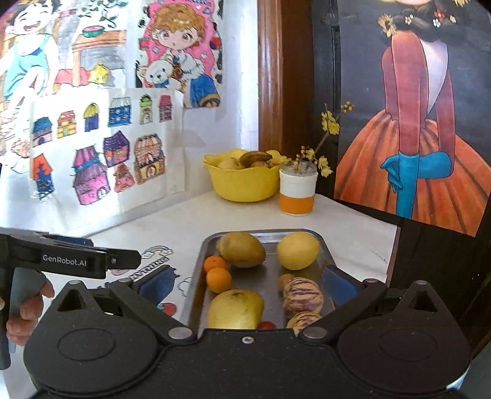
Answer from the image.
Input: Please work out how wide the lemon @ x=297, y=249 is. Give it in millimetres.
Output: 59 millimetres
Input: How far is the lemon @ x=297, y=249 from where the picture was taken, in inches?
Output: 11.8 inches
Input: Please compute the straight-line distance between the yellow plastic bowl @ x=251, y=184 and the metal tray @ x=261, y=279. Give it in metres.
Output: 0.238 metres
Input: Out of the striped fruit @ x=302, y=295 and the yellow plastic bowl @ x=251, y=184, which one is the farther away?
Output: the yellow plastic bowl
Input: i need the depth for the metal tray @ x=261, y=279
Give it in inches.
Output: 12.2 inches
